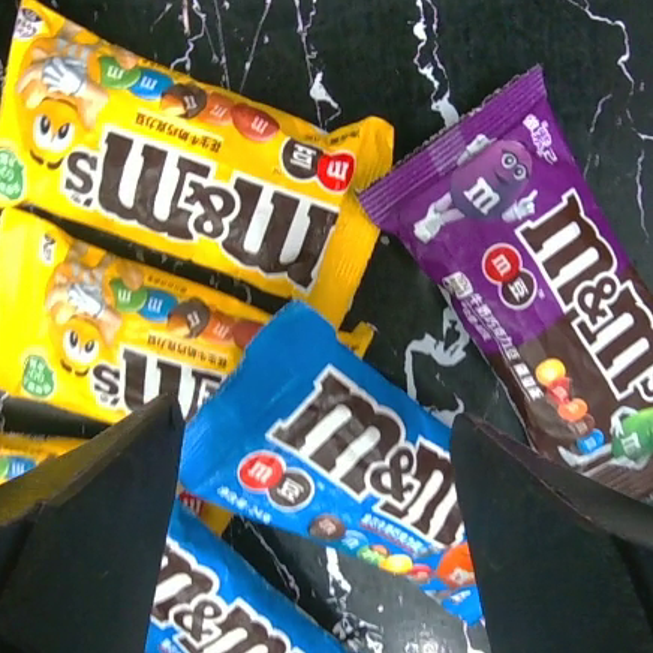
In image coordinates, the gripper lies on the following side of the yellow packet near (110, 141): right.
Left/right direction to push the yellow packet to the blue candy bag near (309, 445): right.
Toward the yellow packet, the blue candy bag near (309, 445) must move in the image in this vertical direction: up.
